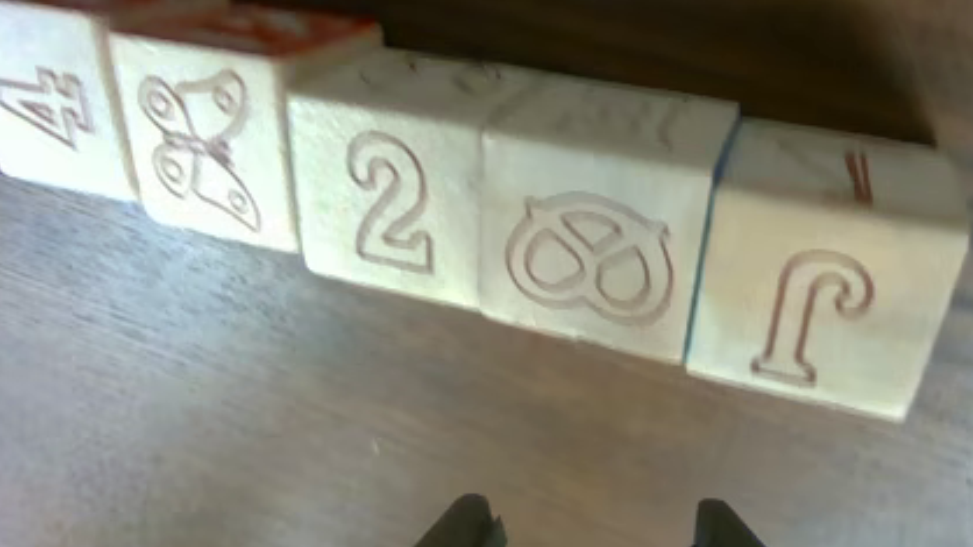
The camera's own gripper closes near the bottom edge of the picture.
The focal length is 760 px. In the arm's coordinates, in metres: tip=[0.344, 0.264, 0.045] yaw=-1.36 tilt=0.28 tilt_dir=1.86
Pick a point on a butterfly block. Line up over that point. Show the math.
Butterfly block: pixel (208, 66)
Where the gripper would land: (666, 325)
Gap right in the picture ≈ -0.064 m
Gap up in the picture ≈ 0.050 m
Picture right, in the arm's axes = (cos(yaw), sin(yaw)) = (cos(-1.36), sin(-1.36)) = (0.209, -0.978)
Picture up, in the arm's axes = (-sin(yaw), cos(yaw)) = (0.978, 0.209)
Move = gap right * picture right + gap up * picture up = -0.064 * (0.209, -0.978) + 0.050 * (0.978, 0.209) = (0.036, 0.073) m
Goal = tip + move = (0.344, 0.264) + (0.036, 0.073) = (0.380, 0.337) m
Length of the move = sqrt(0.036^2 + 0.073^2) = 0.081 m
Lined up before the move (within 0.02 m)? 0.081 >= 0.02, so no
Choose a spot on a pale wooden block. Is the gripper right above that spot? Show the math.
Pale wooden block: pixel (839, 236)
Where the gripper would land: (666, 325)
Gap right in the picture ≈ 0.025 m
Gap up in the picture ≈ 0.037 m
Picture right, in the arm's axes = (cos(yaw), sin(yaw)) = (cos(-1.36), sin(-1.36)) = (0.209, -0.978)
Picture up, in the arm's axes = (-sin(yaw), cos(yaw)) = (0.978, 0.209)
Move = gap right * picture right + gap up * picture up = 0.025 * (0.209, -0.978) + 0.037 * (0.978, 0.209) = (0.041, -0.017) m
Goal = tip + move = (0.344, 0.264) + (0.041, -0.017) = (0.385, 0.247) m
Length of the move = sqrt(0.041^2 + (-0.017)^2) = 0.044 m
Lined up (within 0.02 m)? 0.044 >= 0.02, so no
